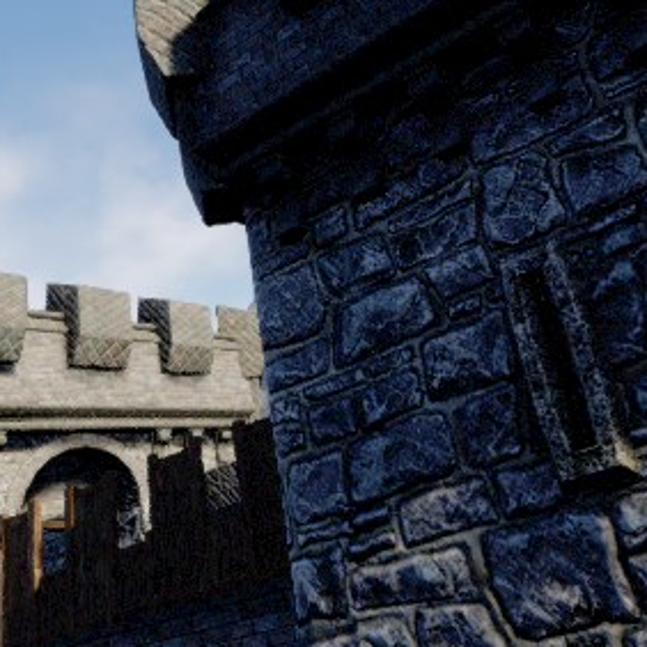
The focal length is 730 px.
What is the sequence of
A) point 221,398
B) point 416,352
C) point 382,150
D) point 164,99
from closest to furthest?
point 416,352 → point 382,150 → point 164,99 → point 221,398

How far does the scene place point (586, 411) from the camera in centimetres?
558

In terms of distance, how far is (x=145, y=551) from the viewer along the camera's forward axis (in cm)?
1248

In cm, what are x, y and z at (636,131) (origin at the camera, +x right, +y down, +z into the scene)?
(256, -156, 554)

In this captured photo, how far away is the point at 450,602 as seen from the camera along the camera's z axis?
627 cm

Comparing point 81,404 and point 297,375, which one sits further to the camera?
point 81,404

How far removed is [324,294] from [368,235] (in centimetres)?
75

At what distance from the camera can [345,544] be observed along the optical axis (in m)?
7.01

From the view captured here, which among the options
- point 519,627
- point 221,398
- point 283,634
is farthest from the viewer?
point 221,398

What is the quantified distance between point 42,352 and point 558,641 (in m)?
14.2

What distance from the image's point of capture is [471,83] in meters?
6.63

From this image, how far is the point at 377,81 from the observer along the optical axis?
684cm

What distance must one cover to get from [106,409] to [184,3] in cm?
1154

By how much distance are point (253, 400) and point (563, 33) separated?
16888 millimetres

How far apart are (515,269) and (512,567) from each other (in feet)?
7.60

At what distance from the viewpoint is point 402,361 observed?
6.82 m

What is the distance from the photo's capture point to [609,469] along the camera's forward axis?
17.7ft

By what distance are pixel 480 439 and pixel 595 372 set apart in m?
1.18

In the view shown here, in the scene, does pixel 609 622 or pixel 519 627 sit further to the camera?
pixel 519 627

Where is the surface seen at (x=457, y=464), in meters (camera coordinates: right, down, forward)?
(1.16, 1.14, 6.35)

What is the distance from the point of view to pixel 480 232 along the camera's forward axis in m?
6.41

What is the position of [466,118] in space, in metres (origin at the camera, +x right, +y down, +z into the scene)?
(1.35, -1.95, 6.62)

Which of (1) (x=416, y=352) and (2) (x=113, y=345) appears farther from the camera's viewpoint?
(2) (x=113, y=345)
